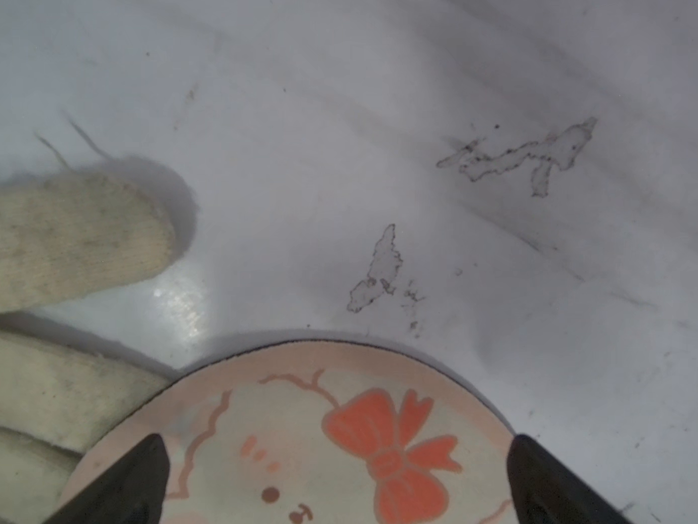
- Quick one: depth of the surface at (557, 373)? Use a full sentence.
- As far as I can tell, the surface at (557, 373) is 11.5 cm from the camera.
- Guess how far the surface at (400, 435) is from the lens. Use a full sentence.
- The distance between the lens and the surface at (400, 435) is 11.2 cm.
- In this picture, how far from the camera is the surface at (572, 32)? Use a full sentence.
- The camera is separated from the surface at (572, 32) by 9.6 cm.
- Can you tell how far the surface at (355, 217) is from the camera? Use a full sentence.
- The camera sees the surface at (355, 217) at a depth of 9.9 cm.
- Report the depth value at the surface at (304, 133). Use a full sentence.
- In this image, the depth of the surface at (304, 133) is roughly 9.5 cm.
- I'm wondering how far the surface at (400, 435) is from the surface at (557, 373). Use a full sentence.
- The distance from the surface at (557, 373) to the surface at (400, 435) is 5.7 cm.
- Need depth of the surface at (550, 246) from the camera. Use a full sentence.
- The distance between the lens and the surface at (550, 246) is 10.7 cm.
- The surface at (355, 217) to the surface at (572, 32), how far? Use a full sentence.
- The vector from the surface at (355, 217) to the surface at (572, 32) has a length of 7.8 cm.
